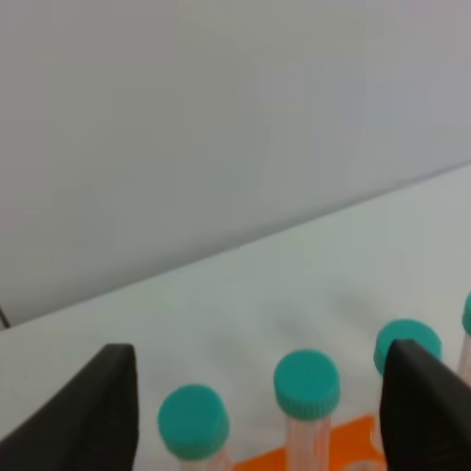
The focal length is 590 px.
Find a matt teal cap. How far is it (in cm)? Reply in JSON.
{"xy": [306, 375], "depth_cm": 17.6}
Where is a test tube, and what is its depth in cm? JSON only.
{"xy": [193, 422], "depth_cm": 17.2}
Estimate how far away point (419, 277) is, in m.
0.39
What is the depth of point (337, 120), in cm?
42.2
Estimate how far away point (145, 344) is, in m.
0.37
